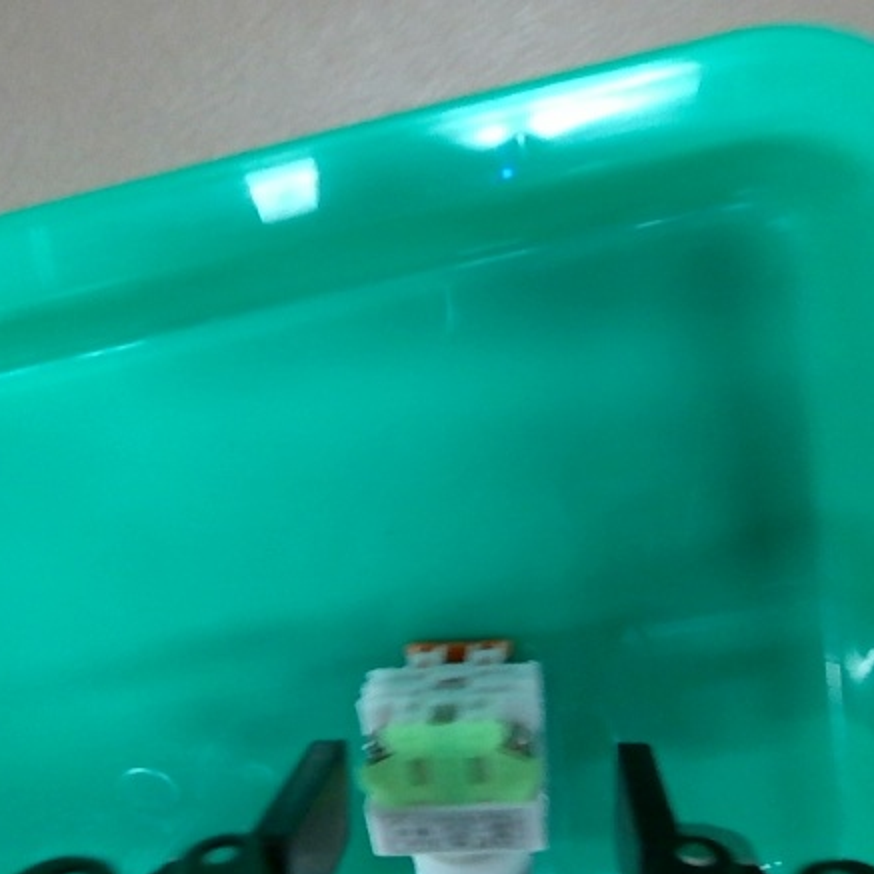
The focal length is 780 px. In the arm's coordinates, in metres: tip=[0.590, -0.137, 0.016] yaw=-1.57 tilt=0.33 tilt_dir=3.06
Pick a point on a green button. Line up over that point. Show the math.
Green button: pixel (451, 761)
Spot straight below the gripper: (479, 781)
Error right in the picture ~ -0.004 m
Error up in the picture ~ 0.011 m
Picture right, in the arm's axes = (cos(yaw), sin(yaw)) = (cos(-1.57), sin(-1.57)) = (0.001, -1.000)
Picture up, in the arm's axes = (-sin(yaw), cos(yaw)) = (1.000, 0.001)
Move = error right * picture right + error up * picture up = -0.004 * (0.001, -1.000) + 0.011 * (1.000, 0.001) = (0.011, 0.004) m
New position = tip + move = (0.590, -0.137) + (0.011, 0.004) = (0.601, -0.133) m
Distance to move = sqrt(0.011**2 + 0.004**2) = 0.012 m
Lined up already (within 0.02 m)? 0.012 < 0.02, so yes
